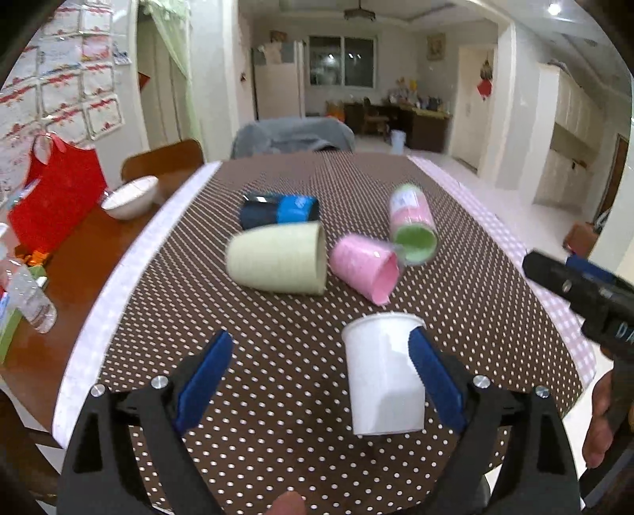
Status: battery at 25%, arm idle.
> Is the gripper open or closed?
open
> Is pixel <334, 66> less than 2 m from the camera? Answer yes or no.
no
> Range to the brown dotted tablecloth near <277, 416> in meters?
0.174 m
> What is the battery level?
25%
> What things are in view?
cups, dotted tablecloth, red bag, white bowl, clear bottle, chairs, gripper
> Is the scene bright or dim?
bright
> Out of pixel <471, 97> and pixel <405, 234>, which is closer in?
pixel <405, 234>
